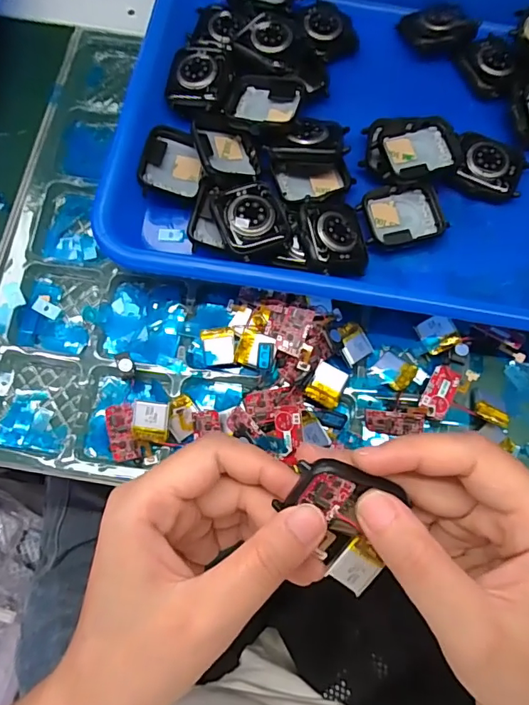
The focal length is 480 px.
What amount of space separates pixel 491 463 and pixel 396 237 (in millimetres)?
147

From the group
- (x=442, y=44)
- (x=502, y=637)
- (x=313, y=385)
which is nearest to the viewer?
(x=502, y=637)

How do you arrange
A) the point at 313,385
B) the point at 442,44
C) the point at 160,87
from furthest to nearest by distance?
the point at 442,44
the point at 160,87
the point at 313,385

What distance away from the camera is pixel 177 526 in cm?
18.1

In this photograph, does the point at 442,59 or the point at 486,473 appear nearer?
the point at 486,473

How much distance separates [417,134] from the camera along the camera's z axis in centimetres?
27.7

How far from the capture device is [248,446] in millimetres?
187

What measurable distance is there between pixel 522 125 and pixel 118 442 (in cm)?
29.5

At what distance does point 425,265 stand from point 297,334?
0.087 meters

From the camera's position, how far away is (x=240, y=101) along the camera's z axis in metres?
0.277

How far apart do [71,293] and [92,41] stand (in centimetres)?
18.0

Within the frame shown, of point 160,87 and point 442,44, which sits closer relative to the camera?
point 160,87

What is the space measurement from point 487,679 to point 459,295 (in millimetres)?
181

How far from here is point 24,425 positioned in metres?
0.253

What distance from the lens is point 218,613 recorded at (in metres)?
0.156

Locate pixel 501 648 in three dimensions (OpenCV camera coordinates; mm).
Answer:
(77, 96, 154)

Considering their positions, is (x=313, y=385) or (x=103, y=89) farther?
(x=103, y=89)

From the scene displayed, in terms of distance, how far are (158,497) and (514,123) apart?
0.290m

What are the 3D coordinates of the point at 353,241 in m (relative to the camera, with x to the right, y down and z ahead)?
(0.048, -0.060, 0.257)

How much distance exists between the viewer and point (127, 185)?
254 millimetres

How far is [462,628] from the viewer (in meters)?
0.154

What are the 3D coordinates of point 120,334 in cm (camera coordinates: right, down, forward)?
(-8.0, -1.0, 26.3)

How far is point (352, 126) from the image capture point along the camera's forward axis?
0.283m
